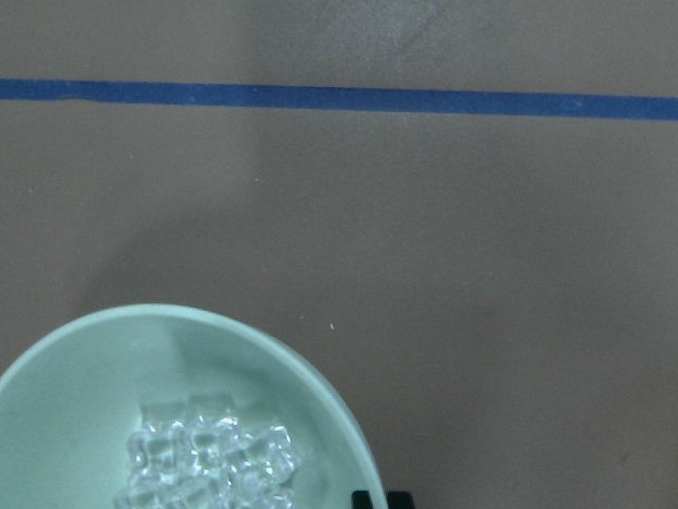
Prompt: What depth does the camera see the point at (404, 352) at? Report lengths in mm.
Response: Close to 217 mm.

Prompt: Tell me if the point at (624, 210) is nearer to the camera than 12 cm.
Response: No

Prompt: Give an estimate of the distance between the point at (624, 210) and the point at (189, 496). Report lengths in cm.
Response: That's roughly 21 cm.

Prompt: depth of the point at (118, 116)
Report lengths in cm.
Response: 23 cm or so.

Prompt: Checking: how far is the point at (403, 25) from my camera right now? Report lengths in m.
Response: Depth: 0.22 m.

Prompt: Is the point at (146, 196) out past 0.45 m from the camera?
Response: No

